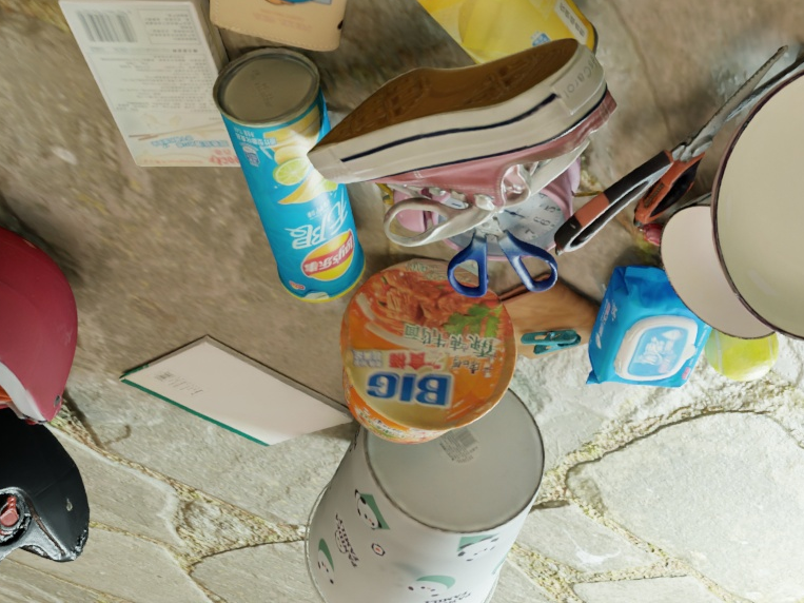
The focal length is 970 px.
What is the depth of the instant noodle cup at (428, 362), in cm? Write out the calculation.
Opposite edges: (424, 259), (424, 442)
Real size ≈ 16.1 cm
Apparent size = 442 - 259 = 183 px
Depth = focal length × real size / apparent size = 970 × 16.1 / 183 = 85.3 cm
